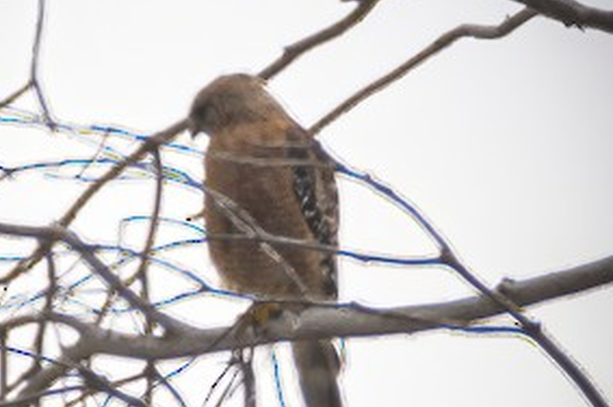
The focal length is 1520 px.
how far away is the curved branch at pixel (425, 57) from the camera in this shot
(Unit: metres) No need to be exact. Digits only.
1.8
